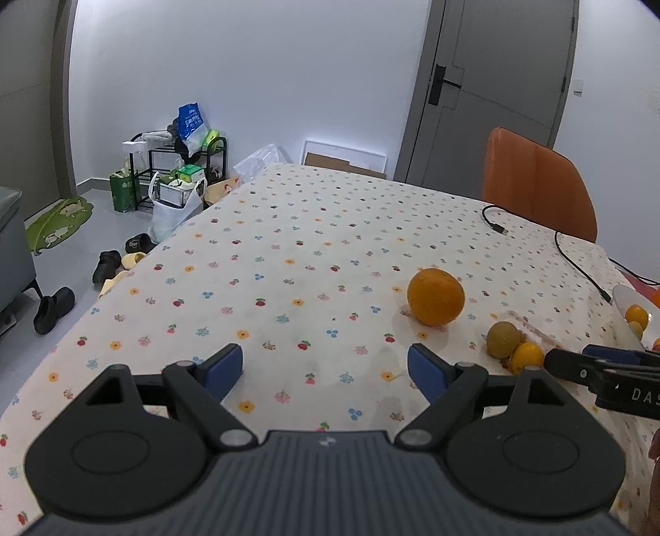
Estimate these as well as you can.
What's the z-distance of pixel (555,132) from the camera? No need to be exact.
50 inches

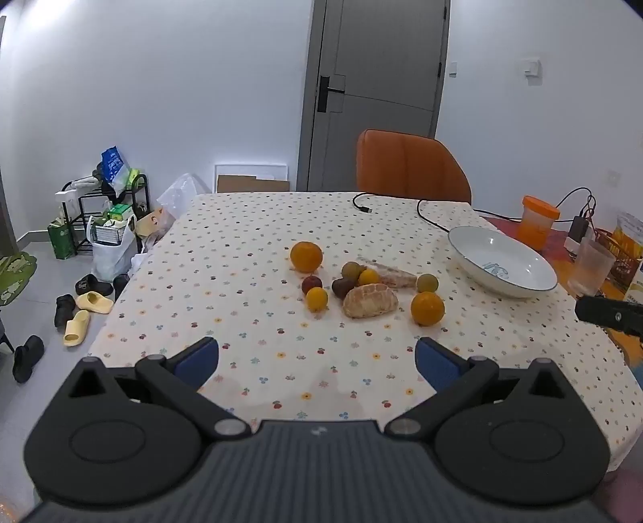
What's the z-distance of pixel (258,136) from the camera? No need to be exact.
66 inches

